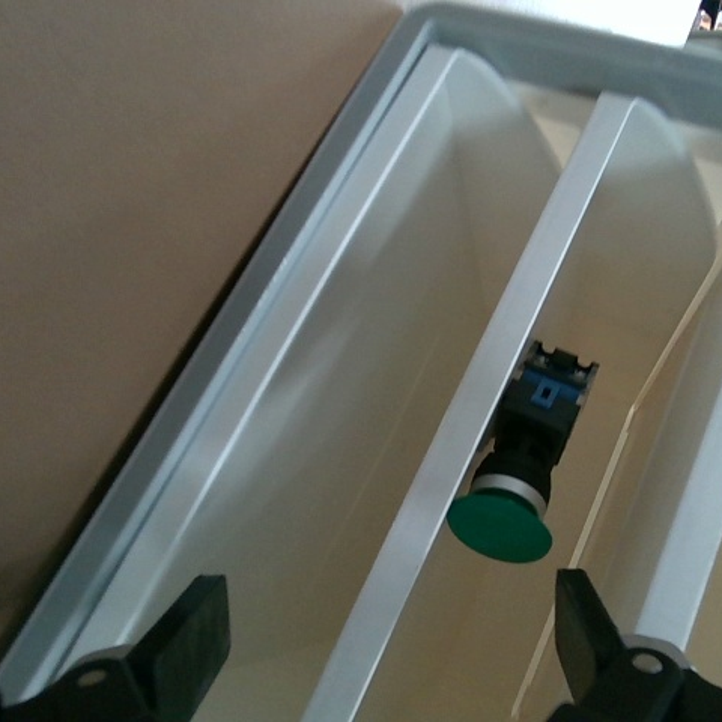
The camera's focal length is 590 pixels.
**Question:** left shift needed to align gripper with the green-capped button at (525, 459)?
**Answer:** no

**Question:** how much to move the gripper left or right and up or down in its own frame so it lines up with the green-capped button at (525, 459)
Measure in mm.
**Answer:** right 45 millimetres; up 23 millimetres

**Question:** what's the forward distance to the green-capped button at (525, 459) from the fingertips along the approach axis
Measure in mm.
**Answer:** 57 millimetres

